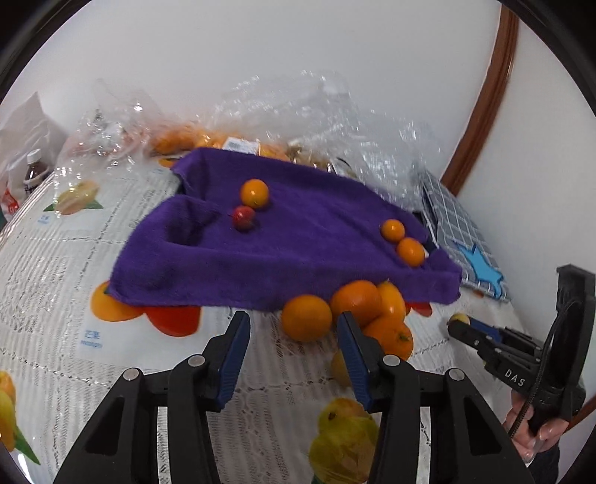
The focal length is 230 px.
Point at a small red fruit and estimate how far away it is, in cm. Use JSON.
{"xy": [243, 216], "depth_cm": 20.4}
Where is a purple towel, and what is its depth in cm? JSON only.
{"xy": [317, 239], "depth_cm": 24.7}
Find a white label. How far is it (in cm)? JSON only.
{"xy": [238, 145], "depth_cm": 33.5}
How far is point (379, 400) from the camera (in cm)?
6.3
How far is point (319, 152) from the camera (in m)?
0.374
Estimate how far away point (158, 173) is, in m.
0.254
